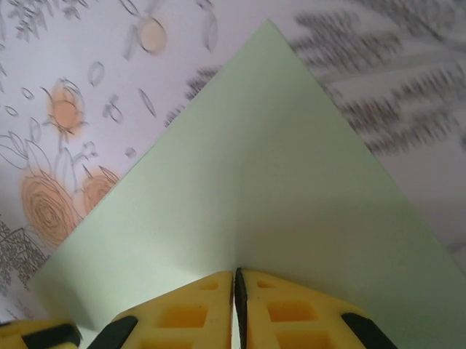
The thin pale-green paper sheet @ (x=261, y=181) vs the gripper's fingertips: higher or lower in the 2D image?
higher
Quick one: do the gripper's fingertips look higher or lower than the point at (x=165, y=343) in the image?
higher
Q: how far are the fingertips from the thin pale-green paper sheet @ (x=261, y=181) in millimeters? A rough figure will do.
37mm
